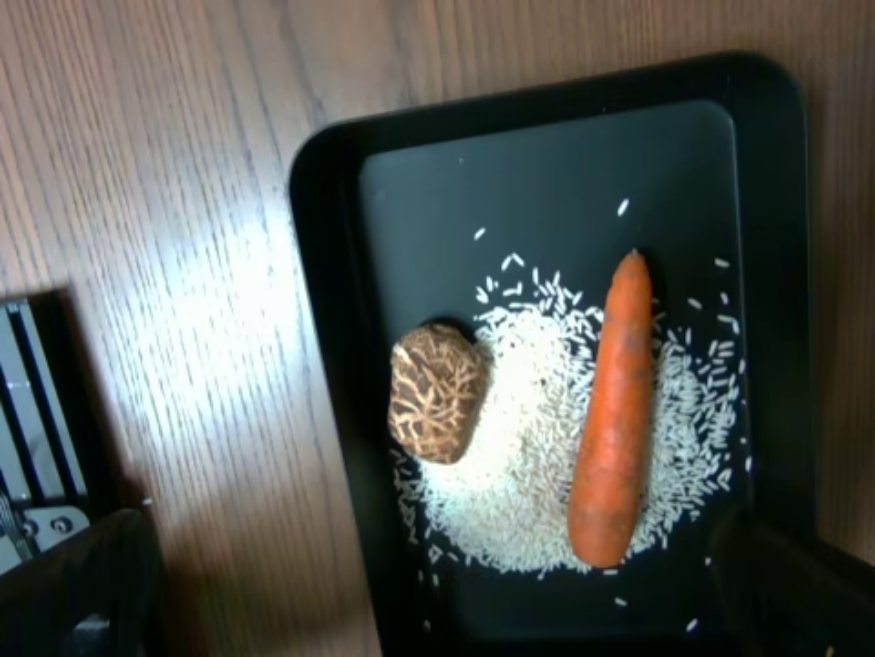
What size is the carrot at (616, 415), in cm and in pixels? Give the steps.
True size ~ 13.6 cm
Edges: (595, 566), (640, 255)
Apparent size = sqrt((640 - 595)**2 + (566 - 255)**2) = 314 px
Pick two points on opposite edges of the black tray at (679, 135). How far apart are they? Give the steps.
True size ~ 18.9 cm
Edges: (337, 422), (807, 338)
Apparent size = sqrt((807 - 337)**2 + (422 - 338)**2) = 477 px
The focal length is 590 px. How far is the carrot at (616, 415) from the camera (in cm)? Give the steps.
Depth = focal length * true size / apparent size = 590 * 13.6 / 314 = 25.6 cm
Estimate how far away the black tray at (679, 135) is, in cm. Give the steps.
Depth = focal length * true size / apparent size = 590 * 18.9 / 477 = 23.4 cm
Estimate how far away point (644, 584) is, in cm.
28.9
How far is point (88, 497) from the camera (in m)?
0.303
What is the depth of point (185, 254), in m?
0.283
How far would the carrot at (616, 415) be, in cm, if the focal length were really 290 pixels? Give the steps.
Depth = focal length * true size / apparent size = 290 * 13.6 / 314 = 12.6 cm
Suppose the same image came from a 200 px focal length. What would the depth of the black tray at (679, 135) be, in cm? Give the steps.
Depth = focal length * true size / apparent size = 200 * 18.9 / 477 = 7.9 cm
